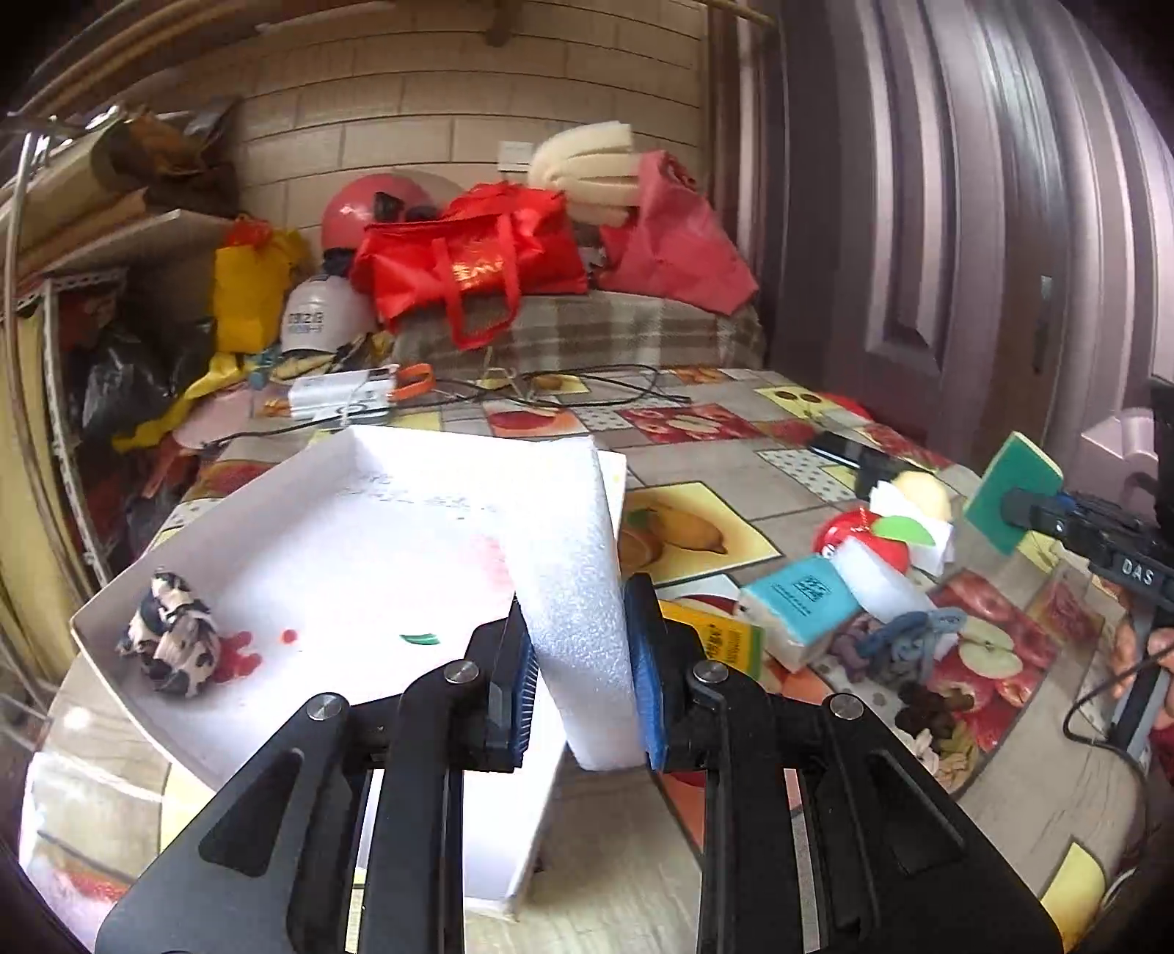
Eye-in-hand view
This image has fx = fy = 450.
The estimated width of the white foam block at (556,511) is 2 centimeters.
